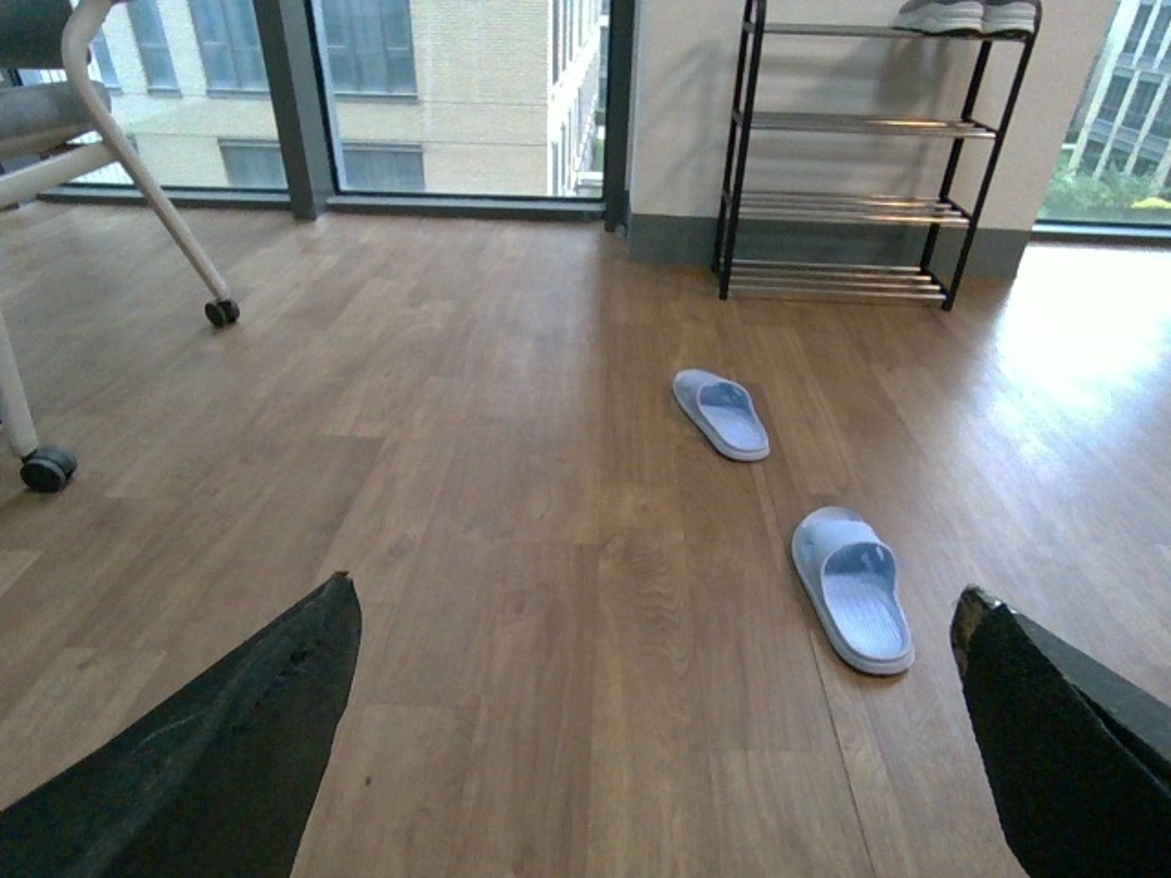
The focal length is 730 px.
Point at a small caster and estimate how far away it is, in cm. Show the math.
Pixel: (46, 471)
Opposite edges: (48, 447), (48, 492)
Apparent span = 492 − 447 = 45 px
Physical span ≈ 6.1 cm
Distance = focal length × physical span / apparent span = 730 × 6.1 / 45 = 99.0 cm
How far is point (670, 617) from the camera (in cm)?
78.9
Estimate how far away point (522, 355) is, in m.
1.323
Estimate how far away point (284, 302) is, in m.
1.524
